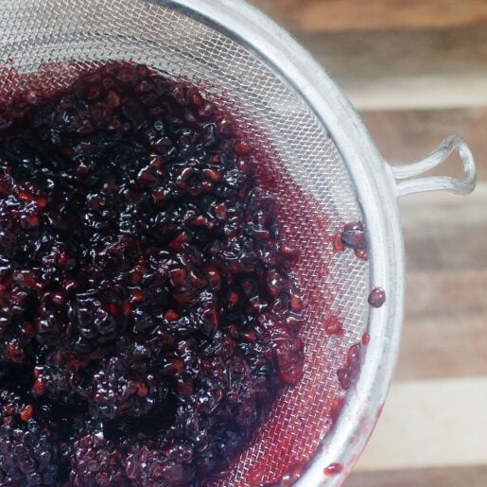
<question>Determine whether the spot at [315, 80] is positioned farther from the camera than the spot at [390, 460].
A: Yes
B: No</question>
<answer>B</answer>
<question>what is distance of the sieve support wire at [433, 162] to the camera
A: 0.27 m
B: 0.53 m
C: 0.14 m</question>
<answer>A</answer>
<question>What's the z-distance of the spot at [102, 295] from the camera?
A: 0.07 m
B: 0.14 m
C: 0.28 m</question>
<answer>C</answer>
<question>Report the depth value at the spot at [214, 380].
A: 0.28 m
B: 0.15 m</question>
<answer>A</answer>
